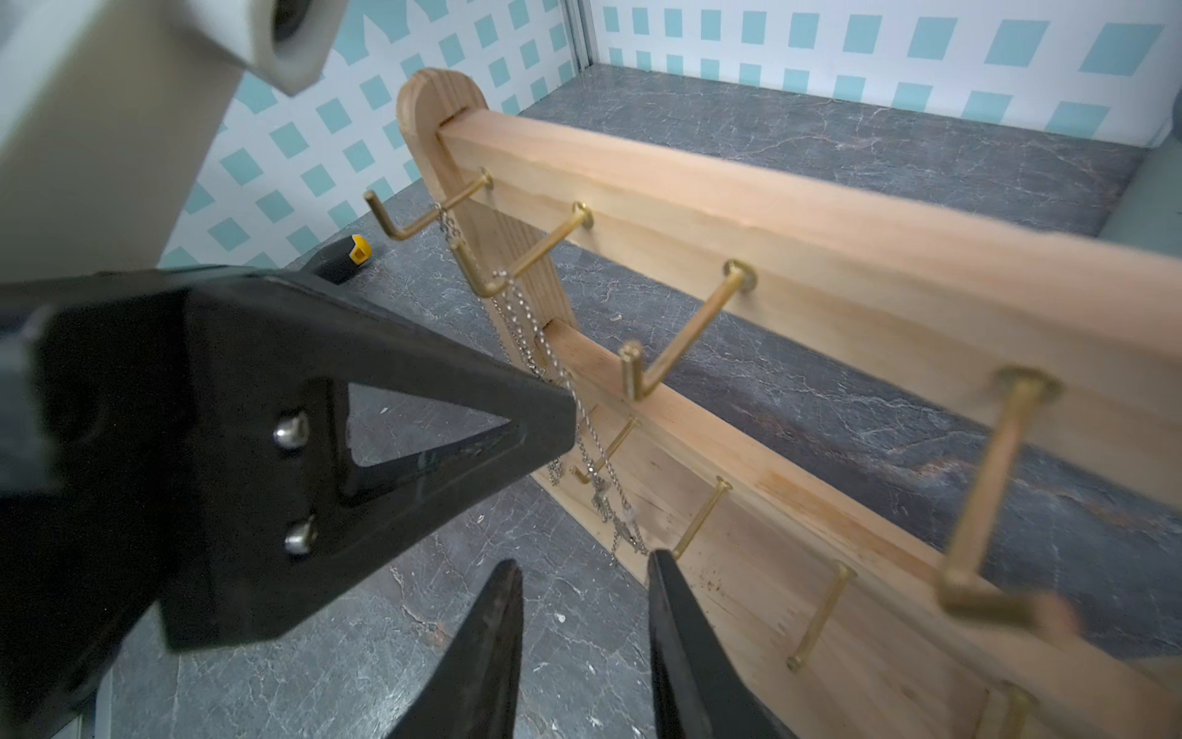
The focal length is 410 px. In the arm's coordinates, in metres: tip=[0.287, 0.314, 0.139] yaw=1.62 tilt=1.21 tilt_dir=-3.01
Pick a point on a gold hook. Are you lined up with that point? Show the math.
Gold hook: at (634, 355)
Going straight down, the gripper lands at: (647, 675)
Gap right in the image ≈ 0.021 m, after correcting for the viewing angle (in raw pixels, the point is left of the landing spot)
Gap up in the image ≈ 0.012 m
Image right, in the arm's axes = (cos(yaw), sin(yaw)) = (cos(1.62), sin(1.62)) = (-0.049, 0.999)
Image up, in the arm's axes = (-sin(yaw), cos(yaw)) = (-0.999, -0.049)
Move = gap right × image right + gap up × image up = 0.021 × (-0.049, 0.999) + 0.012 × (-0.999, -0.049) = (-0.013, 0.020) m
Target = tip + move = (0.287, 0.314) + (-0.013, 0.020) = (0.274, 0.334) m
Distance to move = √((-0.013)² + 0.020²) = 0.024 m
Lined up (within 0.02 m)? 0.024 ≥ 0.02, so no
